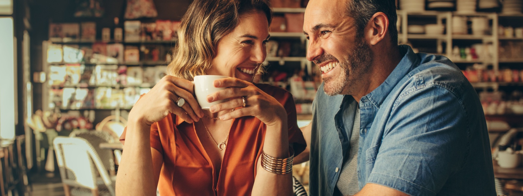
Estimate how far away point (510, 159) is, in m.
2.059
